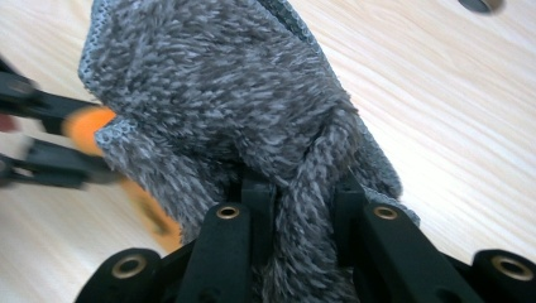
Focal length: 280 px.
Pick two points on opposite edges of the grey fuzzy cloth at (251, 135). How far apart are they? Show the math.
Actual span ≈ 6.8 cm
Opposite edges: (154, 194), (339, 83)
Span in the image = √((339 − 154)² + (194 − 83)²) = 216 px
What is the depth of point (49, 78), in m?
0.231
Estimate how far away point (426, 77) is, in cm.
24.4
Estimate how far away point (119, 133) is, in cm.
8.5
